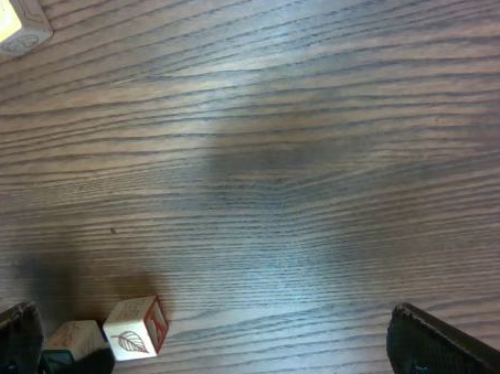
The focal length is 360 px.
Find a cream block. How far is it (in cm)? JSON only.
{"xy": [136, 326], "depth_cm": 23.3}
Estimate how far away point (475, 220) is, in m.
0.21
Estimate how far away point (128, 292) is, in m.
0.26
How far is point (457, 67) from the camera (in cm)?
18.8
